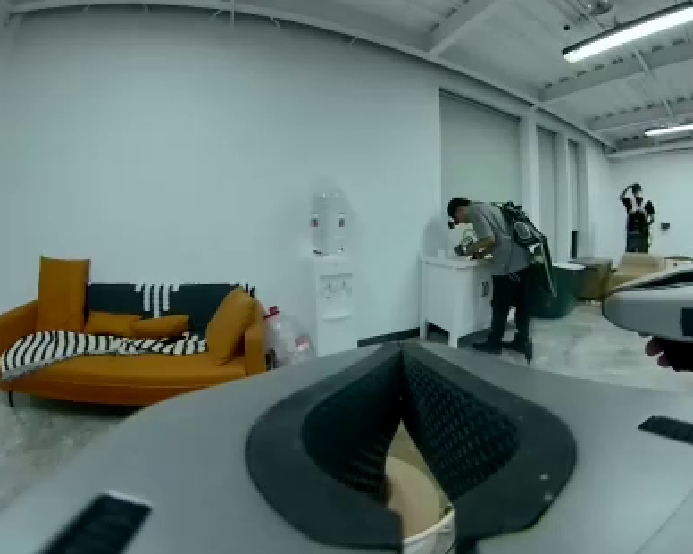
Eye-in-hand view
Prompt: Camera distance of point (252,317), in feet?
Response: about 4.9 feet

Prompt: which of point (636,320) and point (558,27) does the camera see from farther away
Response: point (558,27)

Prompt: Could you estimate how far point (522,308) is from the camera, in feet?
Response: about 6.5 feet

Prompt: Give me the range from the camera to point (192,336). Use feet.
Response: about 5.4 feet

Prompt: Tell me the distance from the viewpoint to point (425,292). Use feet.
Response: about 7.9 feet

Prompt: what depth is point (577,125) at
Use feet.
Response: about 8.9 feet

